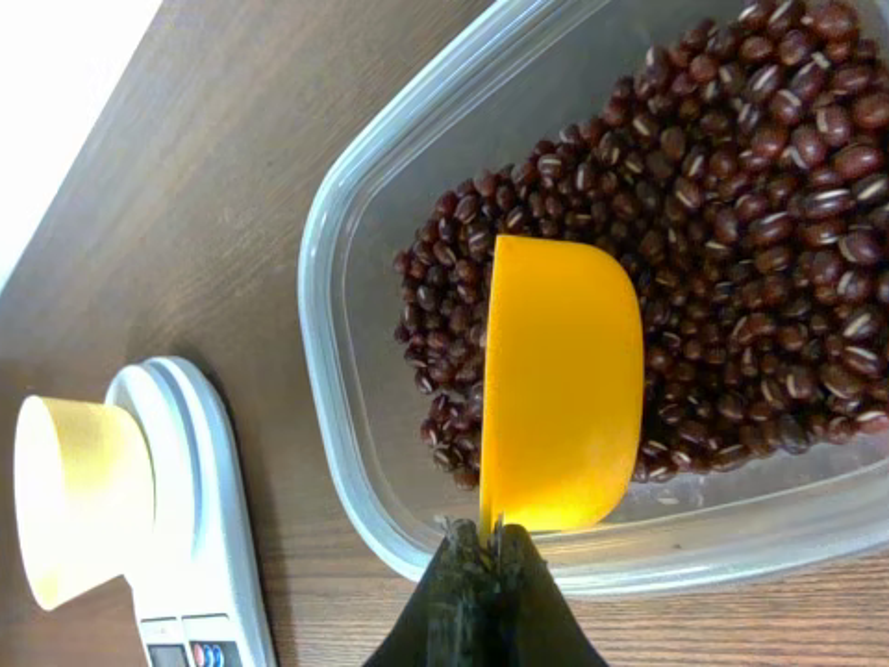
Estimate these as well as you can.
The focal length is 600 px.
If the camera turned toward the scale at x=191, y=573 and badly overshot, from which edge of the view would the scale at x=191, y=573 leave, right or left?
Right
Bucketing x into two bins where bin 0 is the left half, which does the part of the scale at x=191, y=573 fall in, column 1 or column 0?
Column 0
